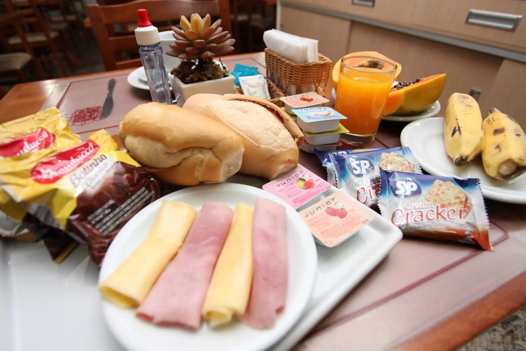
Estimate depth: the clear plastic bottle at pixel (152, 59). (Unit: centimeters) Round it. 44
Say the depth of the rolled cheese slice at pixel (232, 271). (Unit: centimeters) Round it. 25
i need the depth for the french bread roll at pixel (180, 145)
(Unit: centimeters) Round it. 31
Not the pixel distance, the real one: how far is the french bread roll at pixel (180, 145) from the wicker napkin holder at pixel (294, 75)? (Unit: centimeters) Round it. 23
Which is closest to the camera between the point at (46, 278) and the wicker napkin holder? point at (46, 278)
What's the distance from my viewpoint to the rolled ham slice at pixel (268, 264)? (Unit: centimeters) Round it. 25
